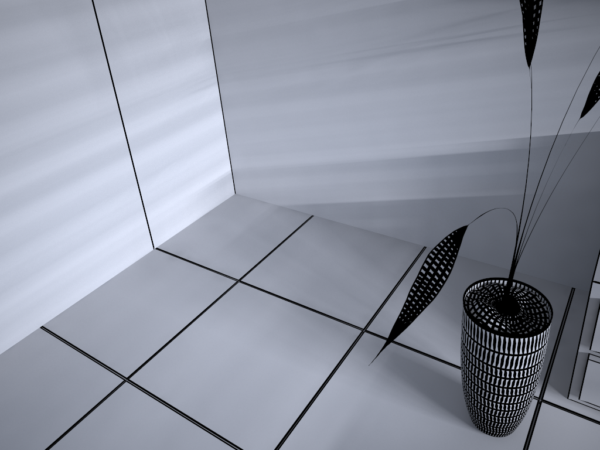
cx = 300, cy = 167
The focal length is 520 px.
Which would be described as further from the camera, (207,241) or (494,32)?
(207,241)

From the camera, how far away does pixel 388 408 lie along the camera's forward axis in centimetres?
160

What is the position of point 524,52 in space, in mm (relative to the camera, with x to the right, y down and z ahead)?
(764, -392, 1761)

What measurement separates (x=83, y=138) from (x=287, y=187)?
1030mm

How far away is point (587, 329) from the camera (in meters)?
1.44

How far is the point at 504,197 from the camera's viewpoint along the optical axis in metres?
2.02

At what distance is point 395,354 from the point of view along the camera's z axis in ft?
5.86

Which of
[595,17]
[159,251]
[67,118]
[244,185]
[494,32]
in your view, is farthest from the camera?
[244,185]

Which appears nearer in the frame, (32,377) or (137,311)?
(32,377)

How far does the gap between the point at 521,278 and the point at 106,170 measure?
69.6 inches

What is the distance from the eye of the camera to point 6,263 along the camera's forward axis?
1892mm

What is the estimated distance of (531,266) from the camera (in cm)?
208

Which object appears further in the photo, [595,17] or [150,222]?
[150,222]

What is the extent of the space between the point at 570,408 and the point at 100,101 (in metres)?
1.97

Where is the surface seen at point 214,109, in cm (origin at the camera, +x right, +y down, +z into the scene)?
(-44, -30, 266)

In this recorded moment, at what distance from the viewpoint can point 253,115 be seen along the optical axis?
260cm

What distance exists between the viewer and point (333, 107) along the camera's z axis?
2302mm

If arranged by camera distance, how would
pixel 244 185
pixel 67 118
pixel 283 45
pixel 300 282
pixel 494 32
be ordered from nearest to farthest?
pixel 494 32 → pixel 67 118 → pixel 300 282 → pixel 283 45 → pixel 244 185

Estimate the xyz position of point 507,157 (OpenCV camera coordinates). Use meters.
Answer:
(0.78, -0.04, 1.95)

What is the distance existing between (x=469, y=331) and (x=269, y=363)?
76cm

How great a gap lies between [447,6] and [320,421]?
57.1 inches

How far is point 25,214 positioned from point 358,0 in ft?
4.93

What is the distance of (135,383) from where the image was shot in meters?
1.76
